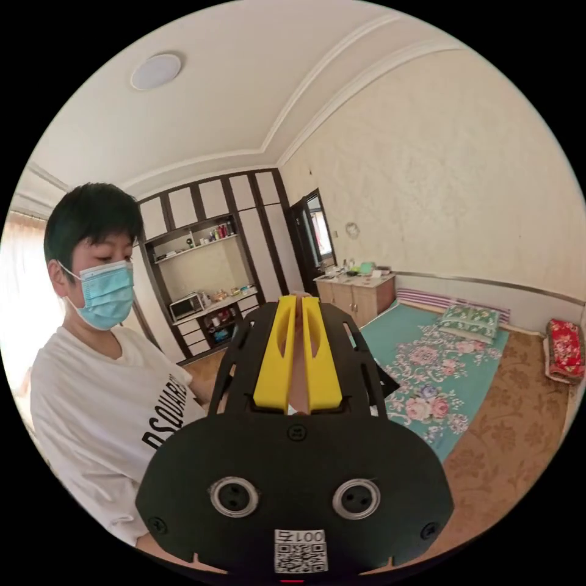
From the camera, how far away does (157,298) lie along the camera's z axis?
2731mm

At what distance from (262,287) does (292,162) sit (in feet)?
8.778

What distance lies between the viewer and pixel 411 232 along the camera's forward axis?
64.14 inches

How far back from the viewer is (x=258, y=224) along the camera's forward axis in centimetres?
334.3

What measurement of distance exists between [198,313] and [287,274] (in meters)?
2.108

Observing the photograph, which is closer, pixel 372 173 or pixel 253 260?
pixel 372 173

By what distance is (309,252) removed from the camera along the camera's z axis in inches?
137.16

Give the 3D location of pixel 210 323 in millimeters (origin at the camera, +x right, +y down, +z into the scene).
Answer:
(-1862, 501, 3468)

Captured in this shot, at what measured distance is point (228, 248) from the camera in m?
3.604

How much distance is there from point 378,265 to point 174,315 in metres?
3.914

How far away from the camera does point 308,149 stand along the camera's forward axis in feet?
7.524

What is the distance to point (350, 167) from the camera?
1.886 meters

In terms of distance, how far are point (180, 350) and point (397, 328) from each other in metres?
3.906

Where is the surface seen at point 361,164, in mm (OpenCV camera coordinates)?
(850, -1757, 1727)

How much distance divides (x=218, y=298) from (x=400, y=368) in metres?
3.666

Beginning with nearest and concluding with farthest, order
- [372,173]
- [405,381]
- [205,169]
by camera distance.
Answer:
[405,381]
[372,173]
[205,169]

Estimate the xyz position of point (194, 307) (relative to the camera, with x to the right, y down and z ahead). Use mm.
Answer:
(-2165, 153, 3312)

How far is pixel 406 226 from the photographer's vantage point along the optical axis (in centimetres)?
165.1

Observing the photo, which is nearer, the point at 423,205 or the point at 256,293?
the point at 423,205

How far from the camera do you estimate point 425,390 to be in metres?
0.854

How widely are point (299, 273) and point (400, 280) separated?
91.14 inches

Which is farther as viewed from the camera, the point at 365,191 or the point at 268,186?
the point at 268,186

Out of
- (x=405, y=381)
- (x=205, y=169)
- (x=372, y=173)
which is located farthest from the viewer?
(x=205, y=169)
